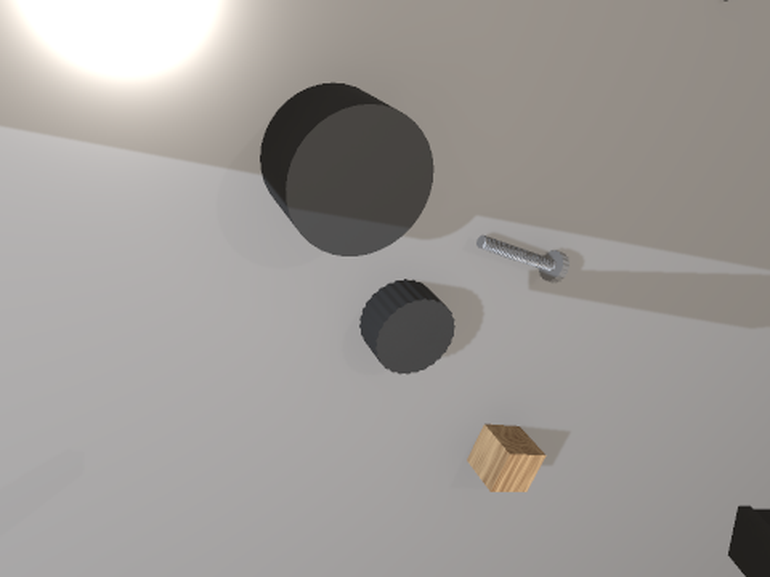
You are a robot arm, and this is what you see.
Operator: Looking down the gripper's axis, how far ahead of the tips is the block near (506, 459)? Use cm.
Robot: 17.2 cm
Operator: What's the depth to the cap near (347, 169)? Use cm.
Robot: 17.9 cm
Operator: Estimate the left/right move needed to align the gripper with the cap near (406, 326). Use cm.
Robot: 2.2 cm to the right
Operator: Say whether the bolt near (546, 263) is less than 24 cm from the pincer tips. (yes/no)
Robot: yes
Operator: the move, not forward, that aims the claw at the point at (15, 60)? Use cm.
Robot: 8.1 cm to the left and 5.5 cm up
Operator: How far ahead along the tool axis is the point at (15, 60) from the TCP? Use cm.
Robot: 10.8 cm
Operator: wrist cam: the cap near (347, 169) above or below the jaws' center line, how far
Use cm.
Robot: 2.8 cm up
